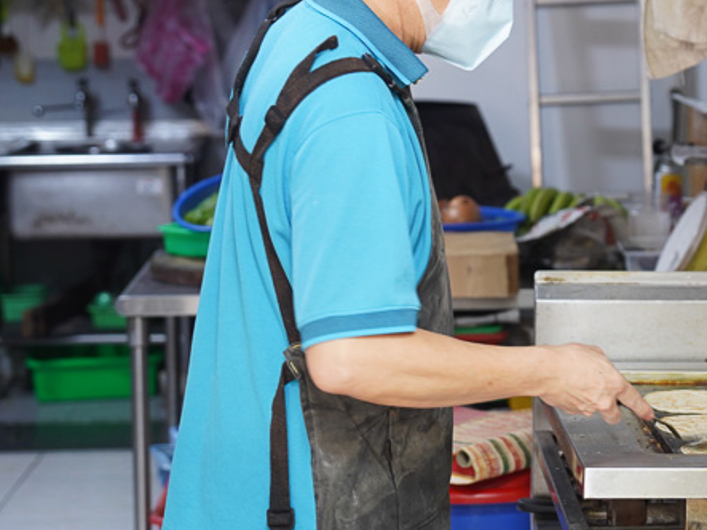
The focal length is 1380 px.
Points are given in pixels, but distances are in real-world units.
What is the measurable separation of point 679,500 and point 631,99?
2.91m

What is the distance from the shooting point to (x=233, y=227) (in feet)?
5.06

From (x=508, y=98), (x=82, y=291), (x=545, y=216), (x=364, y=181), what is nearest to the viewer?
(x=364, y=181)

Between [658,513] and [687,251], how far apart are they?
4.23ft

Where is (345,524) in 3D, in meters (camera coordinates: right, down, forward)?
(-0.01, 0.29, 1.55)

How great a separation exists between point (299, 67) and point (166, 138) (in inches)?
191

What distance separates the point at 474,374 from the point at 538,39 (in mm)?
3377

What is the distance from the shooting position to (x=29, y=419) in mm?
5303

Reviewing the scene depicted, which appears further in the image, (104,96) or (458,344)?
(104,96)

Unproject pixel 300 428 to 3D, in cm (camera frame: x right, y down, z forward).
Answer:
(-6, 18, 152)

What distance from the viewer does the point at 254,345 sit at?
60.0 inches

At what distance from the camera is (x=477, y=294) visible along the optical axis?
2945 millimetres

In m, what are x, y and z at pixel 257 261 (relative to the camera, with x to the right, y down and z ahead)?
(-0.10, 0.00, 1.51)

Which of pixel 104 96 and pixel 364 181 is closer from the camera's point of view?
pixel 364 181

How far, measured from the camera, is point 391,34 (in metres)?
1.50

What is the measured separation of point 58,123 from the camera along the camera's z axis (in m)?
6.28

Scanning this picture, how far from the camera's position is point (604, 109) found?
4680 millimetres

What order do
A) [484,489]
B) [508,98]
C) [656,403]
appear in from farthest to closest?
[508,98] → [484,489] → [656,403]

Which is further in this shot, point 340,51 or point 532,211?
point 532,211

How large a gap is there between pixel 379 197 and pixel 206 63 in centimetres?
478

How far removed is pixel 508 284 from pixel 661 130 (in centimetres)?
205

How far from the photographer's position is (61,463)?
15.4 ft

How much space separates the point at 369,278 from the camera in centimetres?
132
